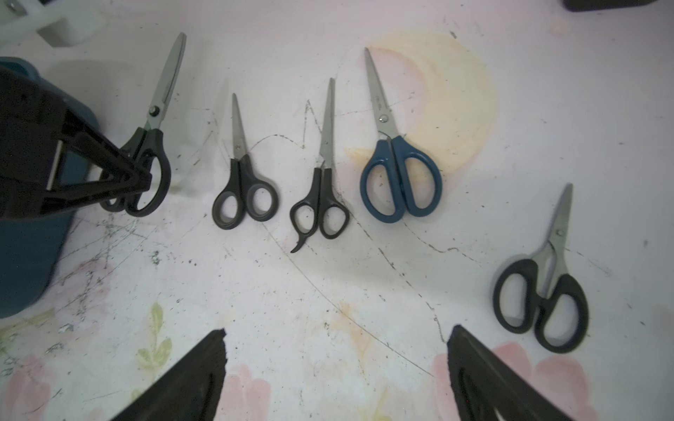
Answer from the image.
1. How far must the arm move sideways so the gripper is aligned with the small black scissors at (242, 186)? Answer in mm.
left: 90mm
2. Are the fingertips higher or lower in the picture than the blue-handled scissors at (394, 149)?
lower
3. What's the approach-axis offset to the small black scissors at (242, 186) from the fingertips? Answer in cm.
approximately 15.1cm
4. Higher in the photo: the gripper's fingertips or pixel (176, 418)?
the gripper's fingertips
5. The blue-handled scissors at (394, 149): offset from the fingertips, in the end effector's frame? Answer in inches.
right: 2.0in, up: 1.5in, forward: 5.6in
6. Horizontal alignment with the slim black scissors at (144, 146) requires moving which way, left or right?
left
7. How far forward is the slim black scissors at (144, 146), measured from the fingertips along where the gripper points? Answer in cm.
approximately 14.8cm
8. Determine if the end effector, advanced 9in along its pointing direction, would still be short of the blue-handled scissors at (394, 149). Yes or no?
no
